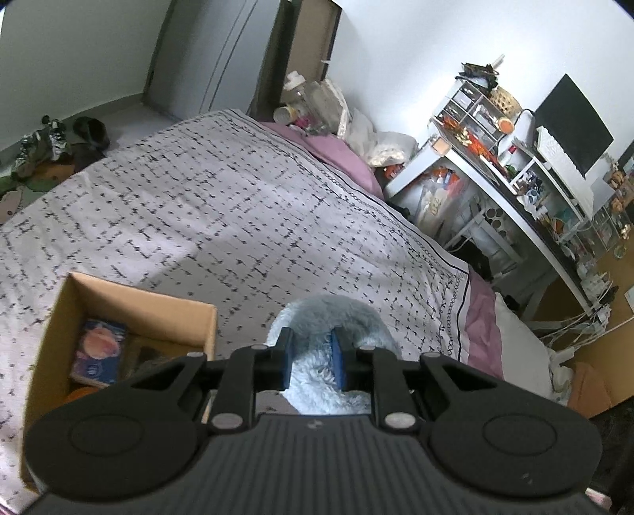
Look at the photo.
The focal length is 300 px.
Input: How far does the grey plush toy at <329, 317> lie from the point of view of this shot? Reply in plain English.
Output: The grey plush toy at <329, 317> sits about 15.5 centimeters away.
Input: How far does the cardboard box at <131, 301> lie from the point of view of this shot? Reply in plain English.
Output: The cardboard box at <131, 301> sits about 22.9 centimeters away.
Input: How far does the spot at pixel <384, 247> lie from the point of view of this shot? Reply in plain English.
Output: The spot at pixel <384, 247> sits about 58.0 centimeters away.
Input: How far does the spot at pixel <149, 355> lie from the point of view of this shot? Reply in plain English.
Output: The spot at pixel <149, 355> sits about 26.0 centimeters away.
Input: How far does the bed at <222, 206> lie from the point of view of this shot? Reply in plain English.
Output: The bed at <222, 206> sits about 46.2 centimeters away.
